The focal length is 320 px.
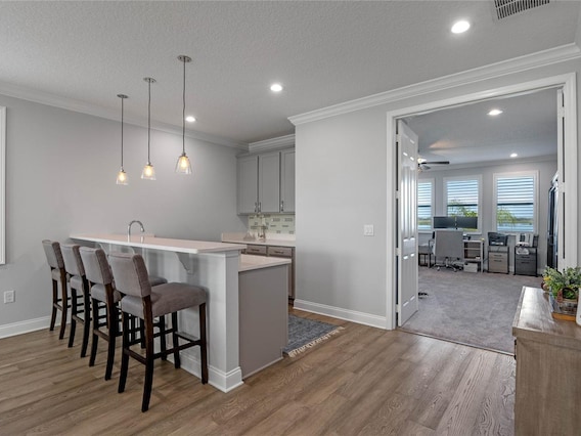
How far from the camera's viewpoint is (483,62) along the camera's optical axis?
2771 millimetres

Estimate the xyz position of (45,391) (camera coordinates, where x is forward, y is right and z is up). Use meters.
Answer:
(2.40, -1.77, -1.25)

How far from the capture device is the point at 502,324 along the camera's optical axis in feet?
12.1

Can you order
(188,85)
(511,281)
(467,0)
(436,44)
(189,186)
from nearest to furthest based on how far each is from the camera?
1. (467,0)
2. (436,44)
3. (188,85)
4. (189,186)
5. (511,281)

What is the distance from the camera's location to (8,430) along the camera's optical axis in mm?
1983

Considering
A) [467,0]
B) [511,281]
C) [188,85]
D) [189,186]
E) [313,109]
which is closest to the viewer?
[467,0]

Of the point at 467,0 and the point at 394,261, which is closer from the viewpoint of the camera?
the point at 467,0

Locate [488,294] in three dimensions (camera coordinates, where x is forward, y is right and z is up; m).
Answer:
(5.26, 3.34, -1.28)

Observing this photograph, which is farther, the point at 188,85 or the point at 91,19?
the point at 188,85

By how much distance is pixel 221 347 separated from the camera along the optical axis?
2391 mm

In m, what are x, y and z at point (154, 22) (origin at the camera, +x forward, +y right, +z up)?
(2.31, -0.95, 1.38)

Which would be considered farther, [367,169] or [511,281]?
[511,281]

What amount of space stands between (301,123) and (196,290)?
2.83 meters

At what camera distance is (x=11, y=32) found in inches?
97.2

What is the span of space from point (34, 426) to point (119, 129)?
348 centimetres

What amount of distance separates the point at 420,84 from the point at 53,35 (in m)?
3.20

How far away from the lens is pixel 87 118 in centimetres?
409

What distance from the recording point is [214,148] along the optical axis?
219 inches

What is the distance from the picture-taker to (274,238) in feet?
19.2

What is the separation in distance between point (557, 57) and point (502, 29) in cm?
70

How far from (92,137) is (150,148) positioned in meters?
0.74

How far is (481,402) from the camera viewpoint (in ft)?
7.05

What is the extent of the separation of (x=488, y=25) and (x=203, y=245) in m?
2.61
